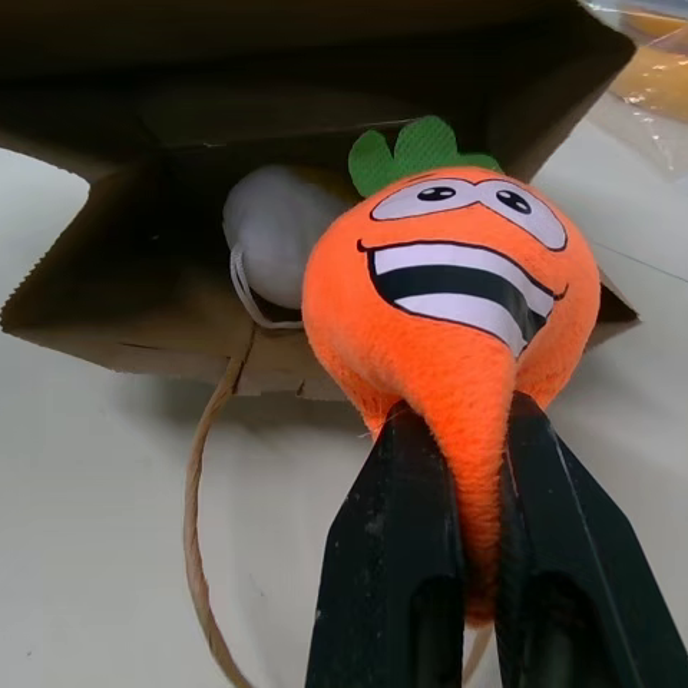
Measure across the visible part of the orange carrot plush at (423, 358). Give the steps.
True span ≈ 5.0 cm
Endpoints: (304, 317), (548, 402)
Span in pixels = √((548 - 304)² + (402 - 317)²) = 258 px
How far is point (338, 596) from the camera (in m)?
0.058
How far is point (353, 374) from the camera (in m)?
0.099
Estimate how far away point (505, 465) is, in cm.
6.8
